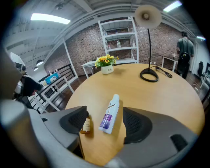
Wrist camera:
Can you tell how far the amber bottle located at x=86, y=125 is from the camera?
Roughly 0.12 m.
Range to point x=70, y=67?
2.59 m, roughly.
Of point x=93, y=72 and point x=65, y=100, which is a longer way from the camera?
Farther: point x=93, y=72
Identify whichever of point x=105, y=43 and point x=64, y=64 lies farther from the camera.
That would be point x=64, y=64.
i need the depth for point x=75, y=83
Point x=75, y=83 sits about 2.37 m away.
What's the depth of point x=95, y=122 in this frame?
Close to 0.15 m.
